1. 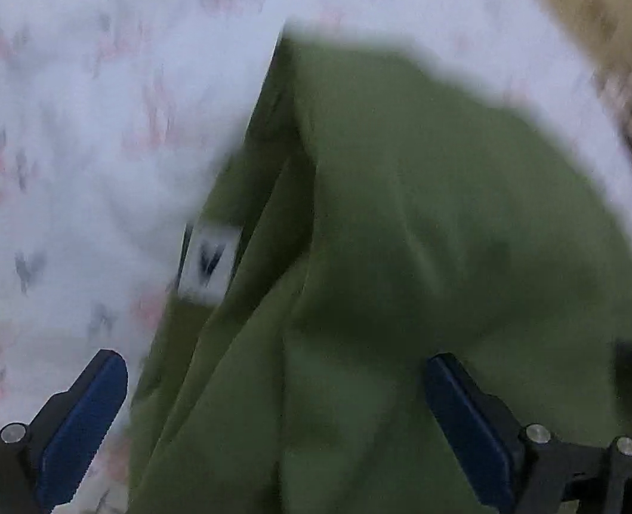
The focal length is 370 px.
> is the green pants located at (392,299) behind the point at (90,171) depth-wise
No
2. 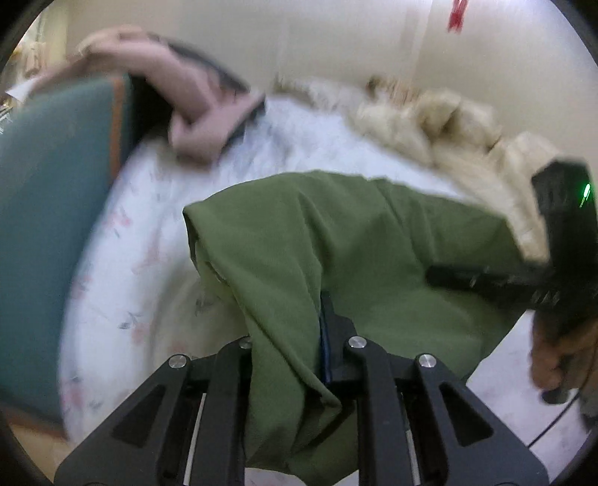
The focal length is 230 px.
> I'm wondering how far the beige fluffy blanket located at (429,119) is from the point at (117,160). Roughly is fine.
About 87 cm
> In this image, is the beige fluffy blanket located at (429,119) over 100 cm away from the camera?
No
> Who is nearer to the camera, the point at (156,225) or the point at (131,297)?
The point at (131,297)
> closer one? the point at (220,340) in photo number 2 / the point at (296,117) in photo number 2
The point at (220,340) in photo number 2
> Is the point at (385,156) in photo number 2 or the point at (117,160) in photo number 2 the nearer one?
The point at (117,160) in photo number 2
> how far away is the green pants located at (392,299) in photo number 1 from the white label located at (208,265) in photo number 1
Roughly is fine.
About 7 cm
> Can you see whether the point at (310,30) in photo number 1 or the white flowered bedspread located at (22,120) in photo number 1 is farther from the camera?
The point at (310,30) in photo number 1
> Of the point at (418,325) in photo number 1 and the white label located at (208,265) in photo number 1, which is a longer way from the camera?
The white label located at (208,265) in photo number 1
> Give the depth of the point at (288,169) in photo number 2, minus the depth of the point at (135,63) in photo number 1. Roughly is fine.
25 cm
